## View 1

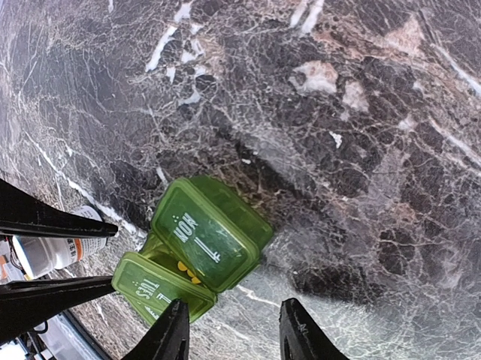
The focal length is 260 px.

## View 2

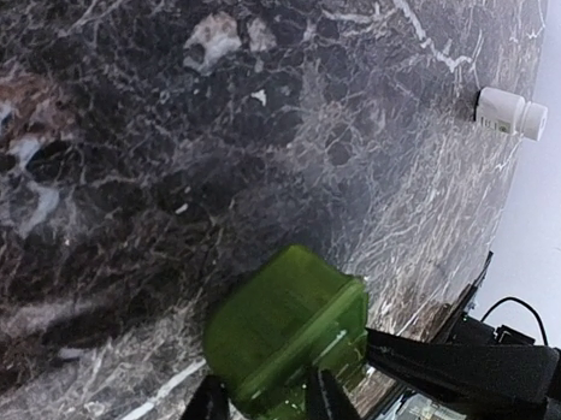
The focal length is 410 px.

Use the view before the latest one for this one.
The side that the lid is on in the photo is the left.
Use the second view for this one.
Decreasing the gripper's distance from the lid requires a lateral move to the right.
